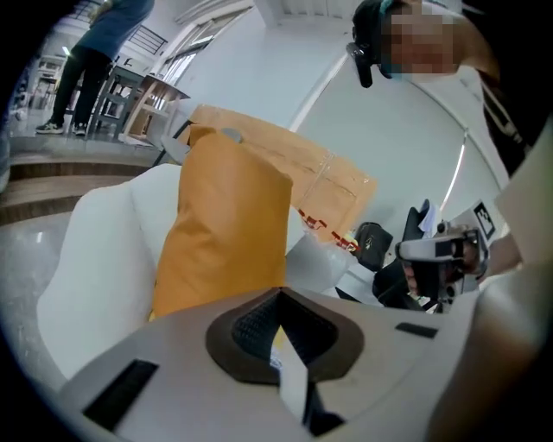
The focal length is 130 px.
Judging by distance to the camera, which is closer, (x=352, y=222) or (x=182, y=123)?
(x=352, y=222)

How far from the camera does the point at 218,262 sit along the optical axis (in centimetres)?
22.1

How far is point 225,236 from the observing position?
238 millimetres

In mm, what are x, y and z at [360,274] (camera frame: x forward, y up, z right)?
(1035, -482, 760)

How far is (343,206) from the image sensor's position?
92.2 centimetres

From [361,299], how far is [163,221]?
1578mm

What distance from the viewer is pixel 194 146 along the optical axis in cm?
25.9

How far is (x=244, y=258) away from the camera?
263 millimetres

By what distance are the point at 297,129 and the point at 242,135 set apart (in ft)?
1.715

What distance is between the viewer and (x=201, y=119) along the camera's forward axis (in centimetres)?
108.6

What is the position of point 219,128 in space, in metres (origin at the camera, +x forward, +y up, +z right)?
(1.059, 0.926, -0.581)

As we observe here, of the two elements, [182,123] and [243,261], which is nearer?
[243,261]

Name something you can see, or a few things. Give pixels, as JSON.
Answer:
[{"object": "person", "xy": [85, 51]}]

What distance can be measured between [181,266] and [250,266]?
138 millimetres

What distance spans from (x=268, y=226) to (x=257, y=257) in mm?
78

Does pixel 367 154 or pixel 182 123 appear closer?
pixel 367 154

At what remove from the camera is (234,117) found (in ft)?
3.326

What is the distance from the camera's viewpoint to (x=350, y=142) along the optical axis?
999 millimetres
